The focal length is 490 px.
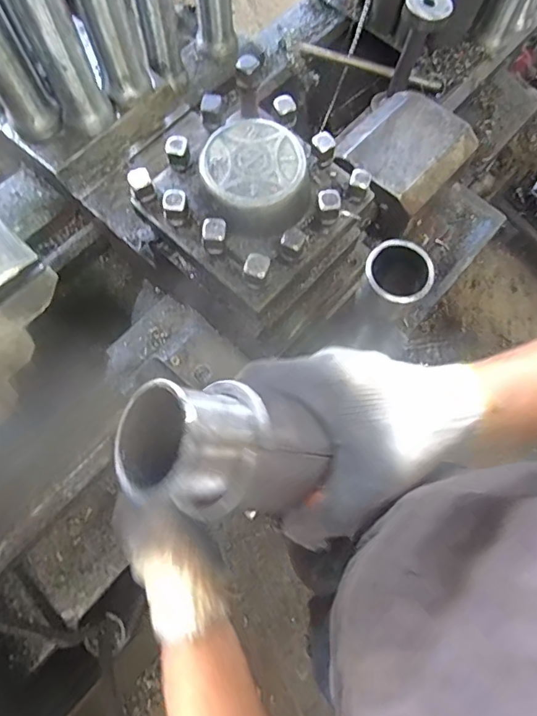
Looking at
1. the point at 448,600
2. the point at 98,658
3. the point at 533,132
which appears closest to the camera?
the point at 448,600

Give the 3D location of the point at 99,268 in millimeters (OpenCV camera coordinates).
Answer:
(-231, -125, 666)

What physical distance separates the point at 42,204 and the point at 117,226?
12.0cm

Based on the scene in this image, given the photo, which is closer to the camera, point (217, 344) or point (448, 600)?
point (448, 600)

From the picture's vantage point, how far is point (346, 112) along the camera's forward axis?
0.846m

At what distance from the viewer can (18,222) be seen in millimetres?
586

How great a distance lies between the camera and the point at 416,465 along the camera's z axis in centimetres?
26.2

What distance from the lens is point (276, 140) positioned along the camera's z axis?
1.218 ft

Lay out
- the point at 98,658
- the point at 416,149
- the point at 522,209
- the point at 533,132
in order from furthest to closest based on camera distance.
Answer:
the point at 522,209
the point at 533,132
the point at 98,658
the point at 416,149

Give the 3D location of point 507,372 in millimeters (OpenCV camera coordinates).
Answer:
(145, 8, 295)

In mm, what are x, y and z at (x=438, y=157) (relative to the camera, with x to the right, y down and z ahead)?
(187, -221, 517)

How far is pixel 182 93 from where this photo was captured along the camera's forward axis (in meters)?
0.646

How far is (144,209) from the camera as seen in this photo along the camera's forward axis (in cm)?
40.9

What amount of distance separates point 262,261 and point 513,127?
2.327 ft

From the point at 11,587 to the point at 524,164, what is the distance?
1182mm

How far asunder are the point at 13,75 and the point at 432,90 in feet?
1.824

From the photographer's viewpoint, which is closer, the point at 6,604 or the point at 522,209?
the point at 6,604

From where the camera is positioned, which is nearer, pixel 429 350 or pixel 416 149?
pixel 416 149

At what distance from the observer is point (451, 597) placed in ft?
1.021

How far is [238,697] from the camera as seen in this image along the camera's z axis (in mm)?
354

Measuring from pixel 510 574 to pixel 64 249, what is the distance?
1.862 feet

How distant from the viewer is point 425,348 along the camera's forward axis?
145.6cm

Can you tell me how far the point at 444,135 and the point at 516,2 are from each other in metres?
0.330
